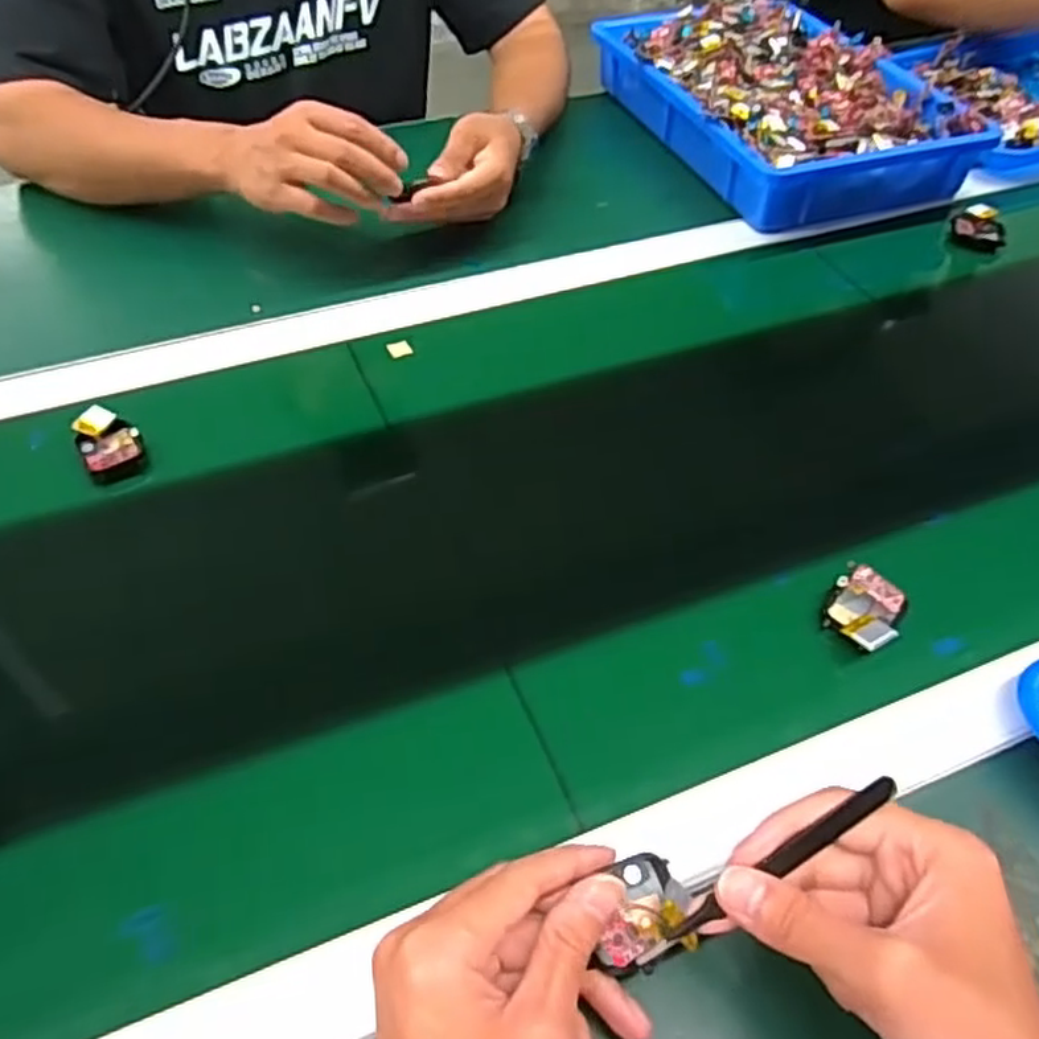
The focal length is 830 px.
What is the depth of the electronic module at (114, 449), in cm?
54.3
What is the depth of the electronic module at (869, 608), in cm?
46.8
